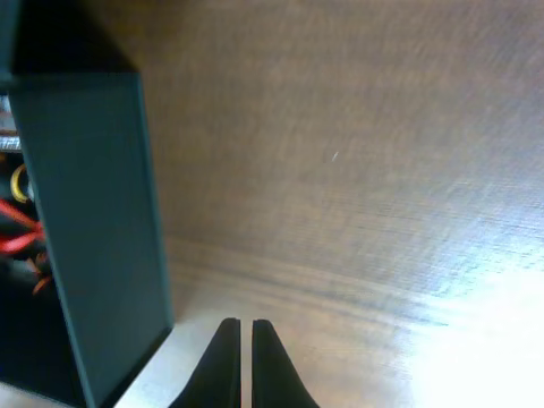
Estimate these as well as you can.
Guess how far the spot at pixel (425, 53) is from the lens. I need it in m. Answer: 0.163
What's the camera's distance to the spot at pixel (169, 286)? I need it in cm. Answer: 25.3
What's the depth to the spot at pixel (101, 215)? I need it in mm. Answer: 184
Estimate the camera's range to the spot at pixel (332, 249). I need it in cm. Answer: 20.9
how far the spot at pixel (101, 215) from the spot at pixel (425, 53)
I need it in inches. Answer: 6.7
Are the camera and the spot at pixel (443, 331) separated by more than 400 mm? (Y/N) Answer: N
